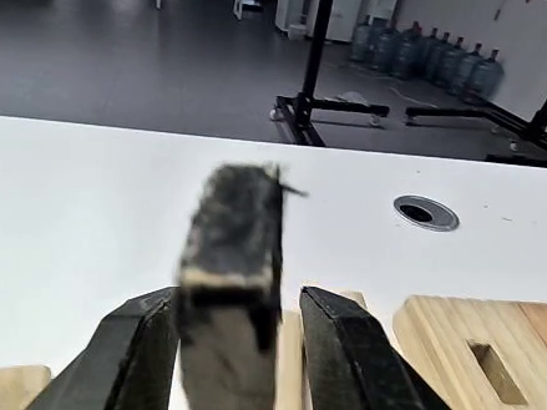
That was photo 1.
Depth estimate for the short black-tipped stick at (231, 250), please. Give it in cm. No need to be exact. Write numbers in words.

Seven centimetres

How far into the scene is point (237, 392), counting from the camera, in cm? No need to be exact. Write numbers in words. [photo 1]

Seven centimetres

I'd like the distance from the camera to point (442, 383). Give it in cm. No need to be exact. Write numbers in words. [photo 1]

Seventeen centimetres

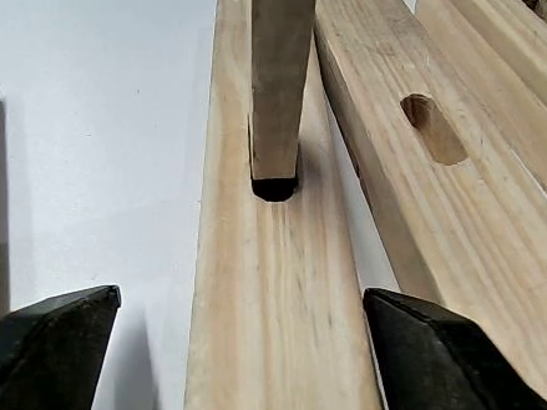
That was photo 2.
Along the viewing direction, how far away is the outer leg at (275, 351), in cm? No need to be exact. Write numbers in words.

Eight centimetres

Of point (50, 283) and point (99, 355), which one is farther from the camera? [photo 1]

Point (50, 283)

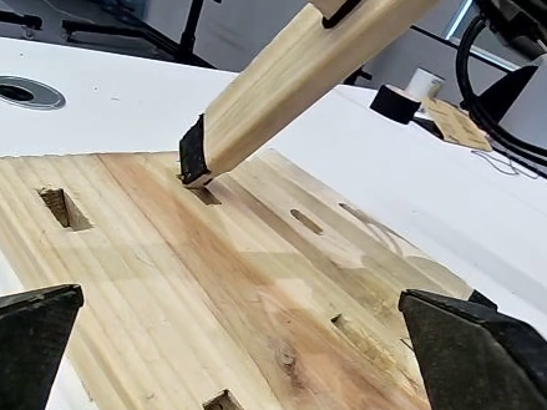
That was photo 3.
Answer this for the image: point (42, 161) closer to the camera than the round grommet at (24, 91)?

Yes

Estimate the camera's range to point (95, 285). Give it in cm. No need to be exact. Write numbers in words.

Fifteen centimetres

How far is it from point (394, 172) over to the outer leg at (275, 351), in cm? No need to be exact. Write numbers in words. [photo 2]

Six centimetres

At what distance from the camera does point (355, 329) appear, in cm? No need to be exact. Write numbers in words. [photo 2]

Eight centimetres

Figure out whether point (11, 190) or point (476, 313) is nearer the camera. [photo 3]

Point (476, 313)

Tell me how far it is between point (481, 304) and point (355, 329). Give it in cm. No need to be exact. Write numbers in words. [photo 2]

Three centimetres

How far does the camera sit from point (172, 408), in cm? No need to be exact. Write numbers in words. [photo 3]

Twelve centimetres

